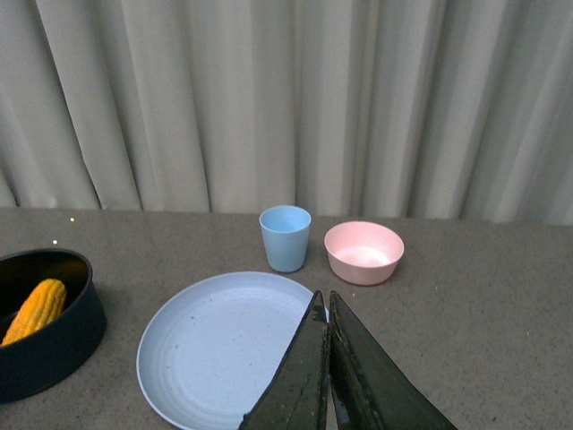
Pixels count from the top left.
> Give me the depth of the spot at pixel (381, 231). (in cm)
58.5cm
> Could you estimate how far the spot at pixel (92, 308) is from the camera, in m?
0.424m
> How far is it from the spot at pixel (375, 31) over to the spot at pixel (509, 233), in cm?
43.6cm
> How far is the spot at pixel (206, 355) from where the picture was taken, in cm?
41.9cm
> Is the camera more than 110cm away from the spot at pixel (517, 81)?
No
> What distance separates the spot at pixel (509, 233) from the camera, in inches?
25.9in
